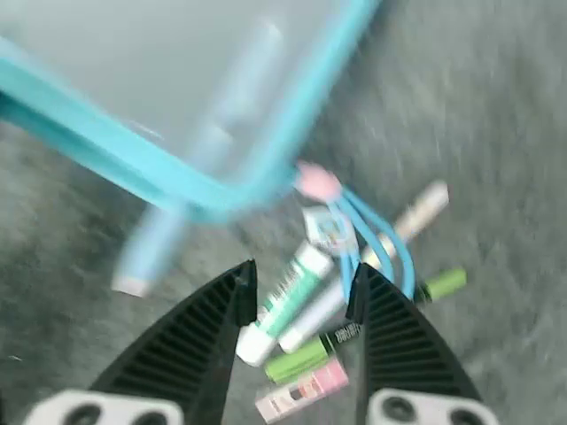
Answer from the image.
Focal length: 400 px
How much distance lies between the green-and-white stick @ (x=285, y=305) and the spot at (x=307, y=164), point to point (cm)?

8.8

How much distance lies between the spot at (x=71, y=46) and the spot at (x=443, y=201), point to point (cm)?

24.5

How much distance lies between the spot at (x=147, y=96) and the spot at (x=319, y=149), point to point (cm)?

10.9

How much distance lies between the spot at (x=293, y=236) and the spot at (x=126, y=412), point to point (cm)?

18.9

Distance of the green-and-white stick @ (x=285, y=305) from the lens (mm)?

242

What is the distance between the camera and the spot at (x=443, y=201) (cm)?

25.1

